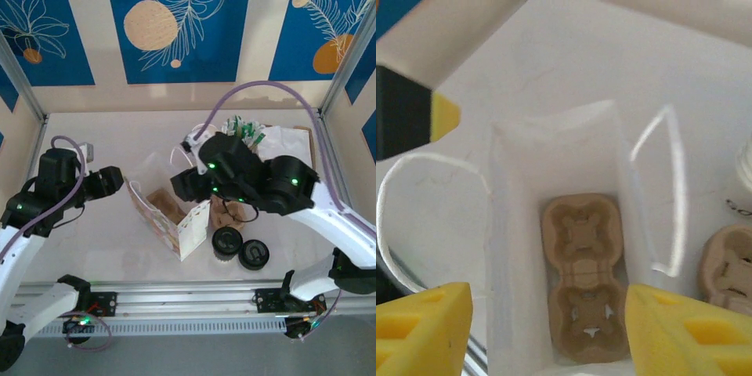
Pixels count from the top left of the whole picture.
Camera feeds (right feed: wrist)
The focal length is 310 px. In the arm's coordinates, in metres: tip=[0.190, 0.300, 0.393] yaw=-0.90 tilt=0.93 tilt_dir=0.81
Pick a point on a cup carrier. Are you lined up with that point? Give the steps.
Cup carrier: pixel (581, 278)
Where the gripper would land if lowered vertically: (594, 329)
Error right in the picture ≈ -0.013 m
Error up in the picture ≈ 0.060 m
Picture right, in the arm's axes = (cos(yaw), sin(yaw)) = (cos(-0.90), sin(-0.90)) = (0.622, -0.783)
Picture up, in the arm's axes = (-sin(yaw), cos(yaw)) = (0.783, 0.622)
Move = error right · picture right + error up · picture up = -0.013 · (0.622, -0.783) + 0.060 · (0.783, 0.622) = (0.039, 0.047) m
Goal = tip + move = (0.190, 0.300) + (0.039, 0.047) = (0.229, 0.347) m
Length of the move = √(0.039² + 0.047²) = 0.061 m
Lined up (within 0.02 m)? 0.061 ≥ 0.02, so no
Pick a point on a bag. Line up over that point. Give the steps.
Bag: pixel (515, 274)
Where the gripper would land if lowered vertically: (594, 329)
Error right in the picture ≈ -0.065 m
Error up in the picture ≈ 0.043 m
Picture right, in the arm's axes = (cos(yaw), sin(yaw)) = (cos(-0.90), sin(-0.90)) = (0.622, -0.783)
Picture up, in the arm's axes = (-sin(yaw), cos(yaw)) = (0.783, 0.622)
Move = error right · picture right + error up · picture up = -0.065 · (0.622, -0.783) + 0.043 · (0.783, 0.622) = (-0.007, 0.078) m
Goal = tip + move = (0.190, 0.300) + (-0.007, 0.078) = (0.183, 0.378) m
Length of the move = √((-0.007)² + 0.078²) = 0.078 m
Lined up to begin with (within 0.02 m)? 0.078 ≥ 0.02, so no
